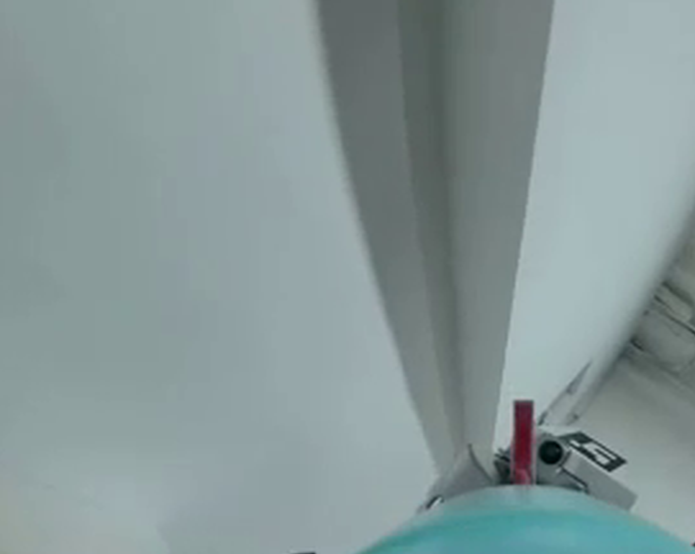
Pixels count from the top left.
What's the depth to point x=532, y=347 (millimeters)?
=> 831 mm.
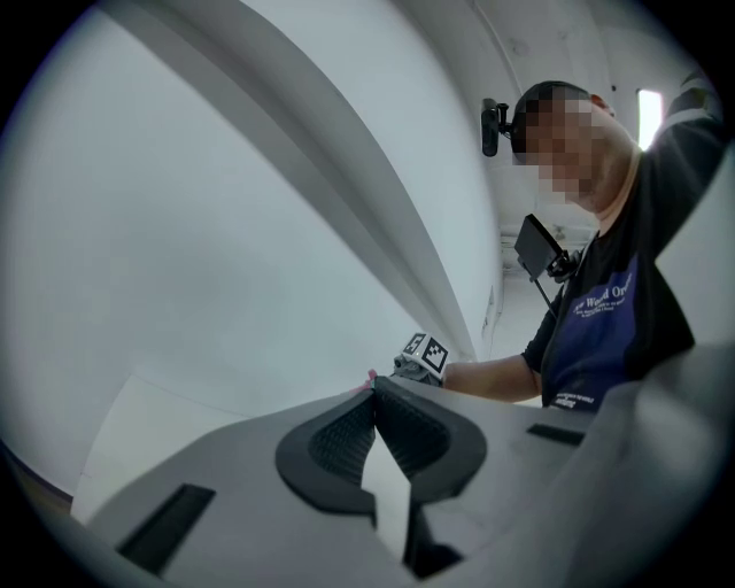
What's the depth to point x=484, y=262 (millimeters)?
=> 1207 mm.
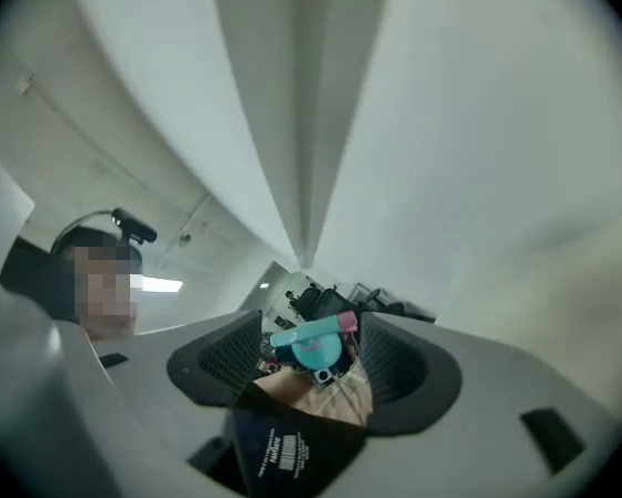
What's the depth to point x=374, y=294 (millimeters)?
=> 1460 mm.
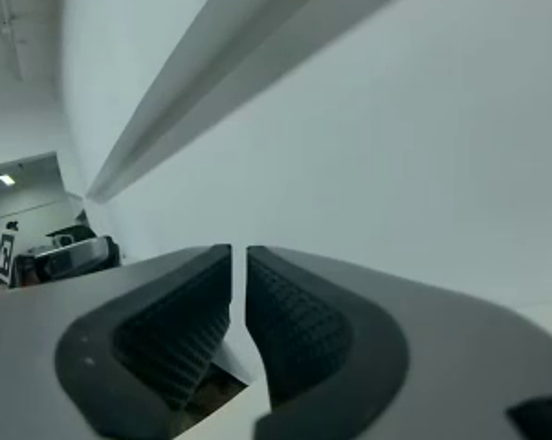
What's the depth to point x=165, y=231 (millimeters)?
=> 1457 mm.
